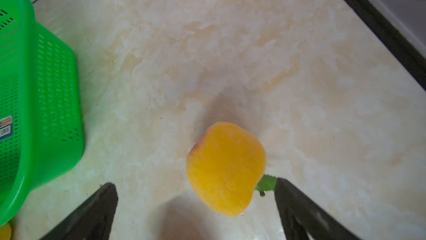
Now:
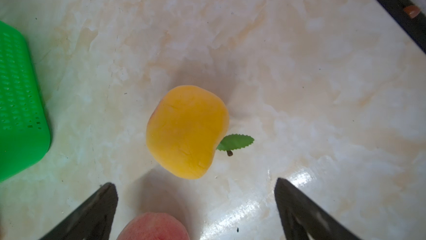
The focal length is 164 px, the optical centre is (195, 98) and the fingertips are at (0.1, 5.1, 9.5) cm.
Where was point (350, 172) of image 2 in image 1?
[381, 231]
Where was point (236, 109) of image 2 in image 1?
[267, 149]
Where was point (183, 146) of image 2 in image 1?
[228, 183]
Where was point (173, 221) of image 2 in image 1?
out of view
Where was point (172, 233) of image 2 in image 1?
out of view
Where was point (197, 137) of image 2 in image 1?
[241, 176]
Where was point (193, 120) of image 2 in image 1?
[238, 160]
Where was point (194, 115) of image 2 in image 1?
[238, 154]
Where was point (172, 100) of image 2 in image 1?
[217, 136]
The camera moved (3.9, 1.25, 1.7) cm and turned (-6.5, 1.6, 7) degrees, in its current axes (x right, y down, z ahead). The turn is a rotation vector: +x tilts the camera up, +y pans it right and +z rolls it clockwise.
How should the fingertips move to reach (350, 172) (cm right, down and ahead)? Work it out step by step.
Same point in image 1: (381, 231)
Lens distortion: small
Corrected for the turn = (381, 231) rotated by (6.5, -1.6, -7) degrees = (371, 179)
Shift in x = 371 - 350 = 21 px
Pixels from centre = 371 - 195 = 176 px
Depth = (focal length * move right - pixels from centre * move ahead) / shift = (164 * 3.9 - 176 * 1.7) / 21 = (639.6 - 299.2) / 21 = 340.4 / 21 = 16.2 cm
Right of the camera ≈ 15.3 cm
Down from the camera ≈ 6.9 cm
Offset = (right, down, depth) - fingertips = (15.3, 6.9, 16.2) - (0.1, 5.1, 9.5) = (15.2, 1.8, 6.7) cm
Would closing now pinch that exact spot? no
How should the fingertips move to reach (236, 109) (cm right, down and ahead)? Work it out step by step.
Same point in image 1: (267, 149)
Lens distortion: small
Corrected for the turn = (267, 149) rotated by (6.5, -1.6, -7) degrees = (264, 120)
Shift in x = 264 - 236 = 28 px
Pixels from centre = 264 - 195 = 69 px
Depth = (focal length * move right - pixels from centre * move ahead) / shift = (164 * 3.9 - 69 * 1.7) / 28 = (639.6 - 117.3) / 28 = 522.3 / 28 = 18.7 cm
Right of the camera = (x - centre x) * depth / focal length = (236 - 195) * 18.7 / 164 = 4.7 cm
Down from the camera = (y - centre y) * depth / focal length = (109 - 98) * 18.7 / 164 = 1.3 cm
Offset = (right, down, depth) - fingertips = (4.7, 1.3, 18.7) - (0.1, 5.1, 9.5) = (4.6, -3.8, 9.2) cm
Would closing now pinch that exact spot? no
